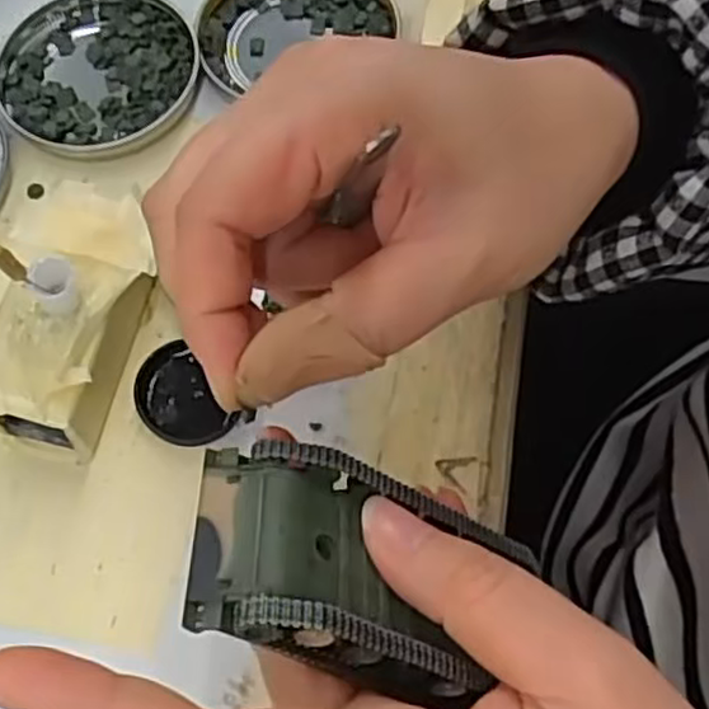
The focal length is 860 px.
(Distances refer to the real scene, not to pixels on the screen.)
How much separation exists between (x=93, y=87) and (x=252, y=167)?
0.187 m

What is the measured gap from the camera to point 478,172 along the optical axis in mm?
191

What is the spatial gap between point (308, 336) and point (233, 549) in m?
0.047

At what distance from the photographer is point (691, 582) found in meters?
0.306

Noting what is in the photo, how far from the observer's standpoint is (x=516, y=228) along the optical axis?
19.9 cm

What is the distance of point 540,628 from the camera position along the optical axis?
0.572ft

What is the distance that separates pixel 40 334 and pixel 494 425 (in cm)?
14.7

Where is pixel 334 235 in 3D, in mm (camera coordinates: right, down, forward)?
(-5, -29, 212)

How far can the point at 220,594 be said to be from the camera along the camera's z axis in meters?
0.169

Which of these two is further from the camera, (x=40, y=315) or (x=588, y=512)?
(x=588, y=512)

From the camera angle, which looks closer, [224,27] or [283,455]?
[283,455]

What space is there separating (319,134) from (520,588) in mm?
102

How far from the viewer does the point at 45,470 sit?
10.53 inches

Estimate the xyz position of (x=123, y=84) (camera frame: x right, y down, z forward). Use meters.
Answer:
(-0.091, -0.106, 0.328)

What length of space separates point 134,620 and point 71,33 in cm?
23.5

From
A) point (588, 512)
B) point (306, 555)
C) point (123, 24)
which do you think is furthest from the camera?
point (588, 512)

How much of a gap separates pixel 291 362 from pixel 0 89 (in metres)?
0.220

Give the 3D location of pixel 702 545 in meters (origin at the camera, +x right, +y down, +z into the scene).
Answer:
(0.117, 0.065, 0.304)

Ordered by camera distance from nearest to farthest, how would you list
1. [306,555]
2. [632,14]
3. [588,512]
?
1. [306,555]
2. [632,14]
3. [588,512]

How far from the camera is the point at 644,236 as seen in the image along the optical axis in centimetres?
23.9

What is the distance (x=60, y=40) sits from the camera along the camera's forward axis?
339mm

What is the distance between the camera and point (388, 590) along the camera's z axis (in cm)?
18.9

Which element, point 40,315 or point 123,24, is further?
point 123,24
